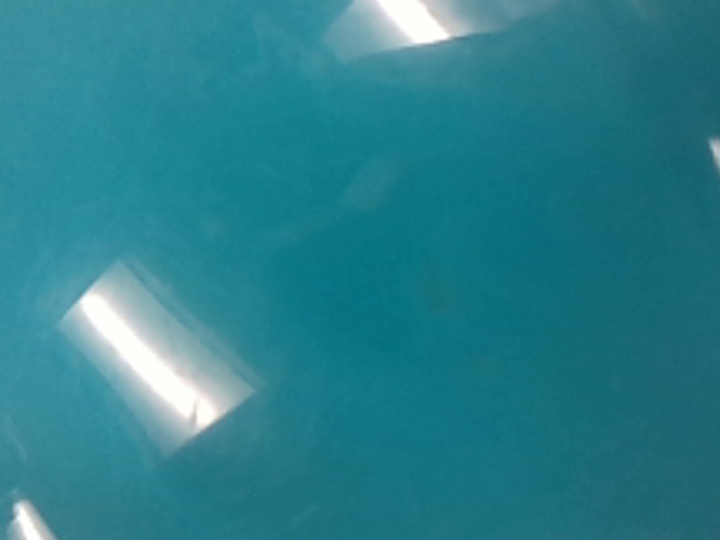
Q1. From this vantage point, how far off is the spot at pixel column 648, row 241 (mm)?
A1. 69

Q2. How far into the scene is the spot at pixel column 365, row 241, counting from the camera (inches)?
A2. 3.1

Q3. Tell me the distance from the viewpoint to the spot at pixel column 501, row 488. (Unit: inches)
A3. 3.2

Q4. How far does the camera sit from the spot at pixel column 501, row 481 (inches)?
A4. 3.2

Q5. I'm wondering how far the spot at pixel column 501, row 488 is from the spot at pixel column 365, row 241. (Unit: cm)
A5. 2.2

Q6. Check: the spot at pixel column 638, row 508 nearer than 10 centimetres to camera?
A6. yep

